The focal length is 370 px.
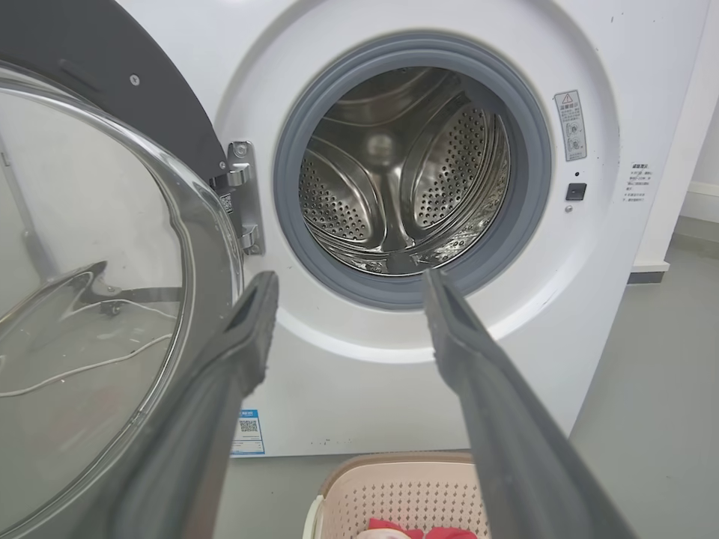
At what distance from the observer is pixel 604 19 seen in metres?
0.36

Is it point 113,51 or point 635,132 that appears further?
point 635,132

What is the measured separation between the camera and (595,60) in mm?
380

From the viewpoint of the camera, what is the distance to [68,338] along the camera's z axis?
25.7cm

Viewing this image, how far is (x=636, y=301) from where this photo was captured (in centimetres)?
111.8

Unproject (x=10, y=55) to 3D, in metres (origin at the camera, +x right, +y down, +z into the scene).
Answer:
(-0.205, -0.125, 0.200)

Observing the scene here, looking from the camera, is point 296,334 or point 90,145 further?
point 296,334

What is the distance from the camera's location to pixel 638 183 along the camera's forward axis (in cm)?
44.0

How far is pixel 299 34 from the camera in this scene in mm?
373

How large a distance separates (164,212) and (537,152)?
0.41 meters

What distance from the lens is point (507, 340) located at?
1.780ft

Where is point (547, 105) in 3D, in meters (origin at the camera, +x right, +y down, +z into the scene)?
(0.215, -0.189, 0.414)

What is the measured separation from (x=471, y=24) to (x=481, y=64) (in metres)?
0.04

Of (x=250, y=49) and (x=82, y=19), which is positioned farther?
(x=250, y=49)

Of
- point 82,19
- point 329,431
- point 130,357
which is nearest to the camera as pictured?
point 82,19

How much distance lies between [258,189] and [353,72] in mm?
172

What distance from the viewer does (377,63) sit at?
38.7 cm

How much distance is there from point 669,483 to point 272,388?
694mm

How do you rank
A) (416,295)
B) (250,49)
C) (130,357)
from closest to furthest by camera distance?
(130,357) < (250,49) < (416,295)

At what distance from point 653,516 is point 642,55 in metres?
0.68

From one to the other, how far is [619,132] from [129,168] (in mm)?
496

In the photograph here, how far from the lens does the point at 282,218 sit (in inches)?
18.24

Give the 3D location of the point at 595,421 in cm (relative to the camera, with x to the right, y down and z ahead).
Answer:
(47.5, 30.8, 74.1)
